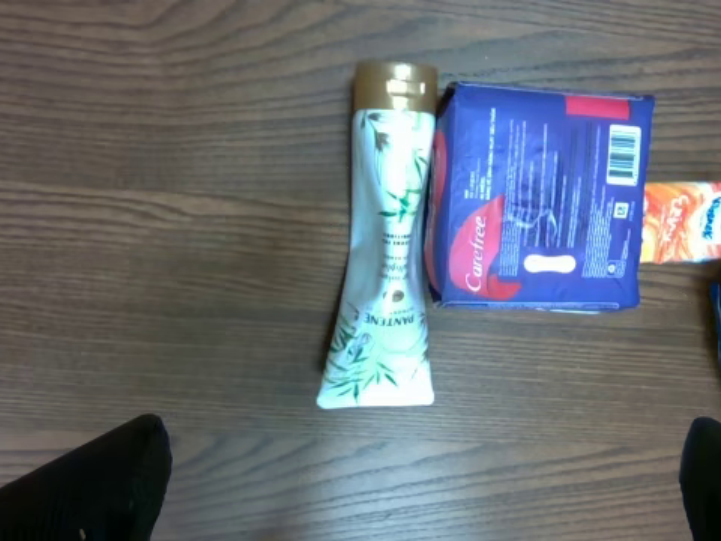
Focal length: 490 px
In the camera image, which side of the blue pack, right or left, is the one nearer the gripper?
left
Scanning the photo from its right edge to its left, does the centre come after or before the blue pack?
after
